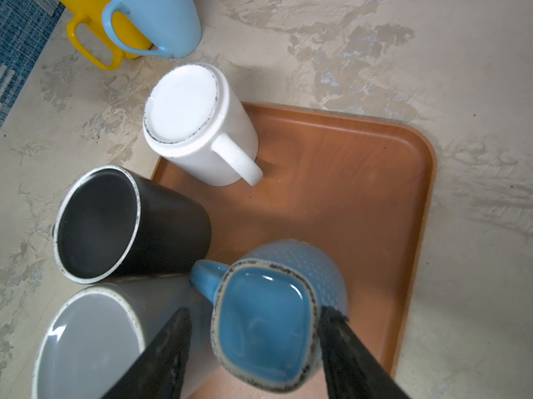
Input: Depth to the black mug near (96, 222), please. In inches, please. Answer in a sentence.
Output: I'd say 6.5 inches.
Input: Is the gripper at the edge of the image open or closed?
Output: It is open.
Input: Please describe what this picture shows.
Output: The picture shows black gripper fingers above a brown tray with white, black, grey and blue mugs on or beside it, while a yellow mug and a light blue mug stand farther away on a mottled surface.
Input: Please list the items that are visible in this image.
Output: Several mugs, brown tray, gripper fingers, mottled surface
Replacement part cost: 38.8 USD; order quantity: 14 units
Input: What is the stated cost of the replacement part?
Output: The stated cost of the replacement part is 38.8 USD.
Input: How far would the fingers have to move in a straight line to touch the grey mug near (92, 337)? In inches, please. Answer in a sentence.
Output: I'd put it at 3.7 inches.
